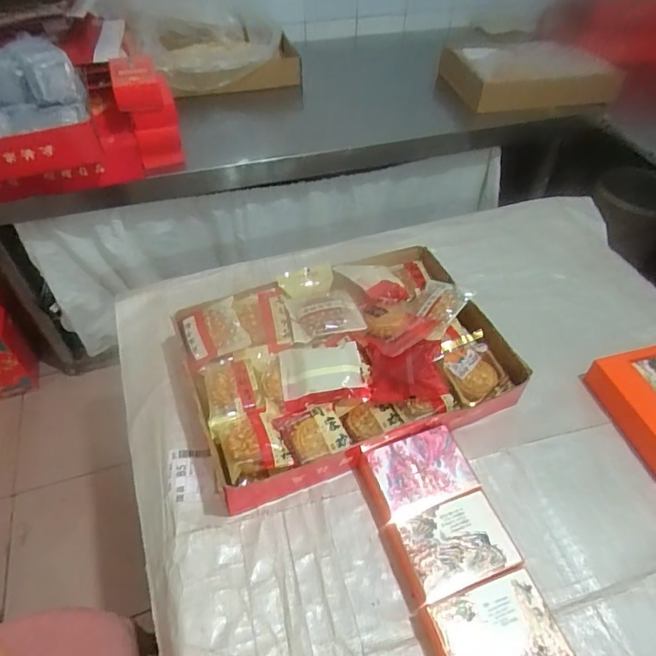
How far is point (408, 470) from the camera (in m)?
0.636
